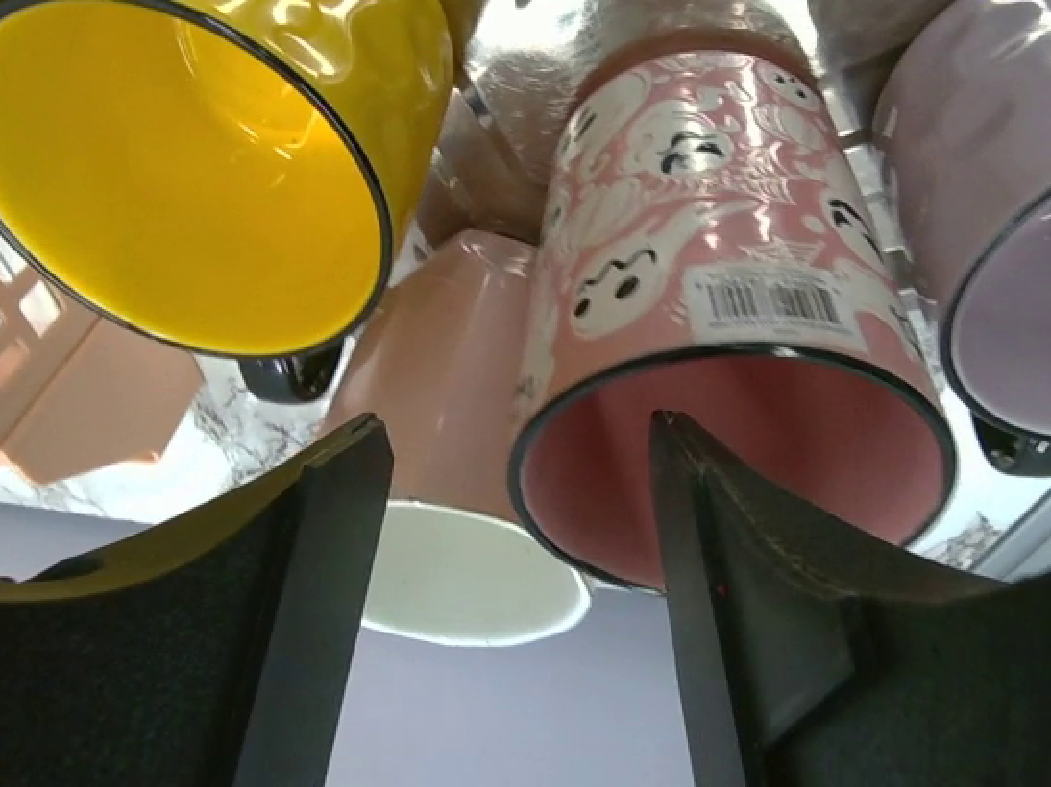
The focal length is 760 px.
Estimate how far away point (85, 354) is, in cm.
25.1
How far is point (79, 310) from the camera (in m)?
0.248
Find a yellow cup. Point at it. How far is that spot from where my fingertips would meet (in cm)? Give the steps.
Where the fingertips would meet: at (518, 430), depth: about 14.9 cm
Yellow cup: at (195, 116), depth: about 21.1 cm
Forward = object depth - fingertip depth = 21.1 - 14.9 = 6.2 cm
Right of the fingertips: about -9.4 cm
Down from the fingertips: about -8.1 cm
Straight-line distance = sqrt(forward^2 + right^2 + down^2) = sqrt(6.2^2 + (-9.4)^2 + (-8.1)^2) = 13.9 cm
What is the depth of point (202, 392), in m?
0.332
